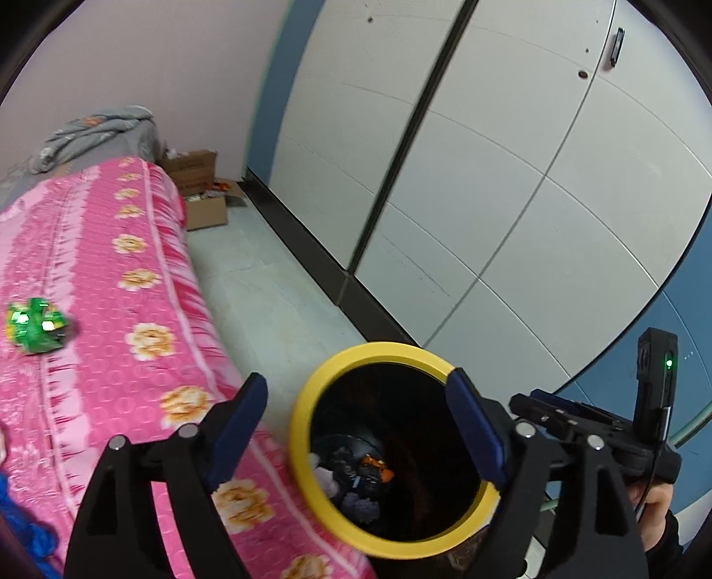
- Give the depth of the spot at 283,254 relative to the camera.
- approx. 129.6 cm
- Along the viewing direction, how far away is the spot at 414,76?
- approx. 57.2 cm
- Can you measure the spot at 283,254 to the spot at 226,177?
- approx. 75.4 cm
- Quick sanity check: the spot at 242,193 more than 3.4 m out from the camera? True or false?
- false
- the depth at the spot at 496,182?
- approx. 53.9 cm
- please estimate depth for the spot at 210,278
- approx. 103.4 cm
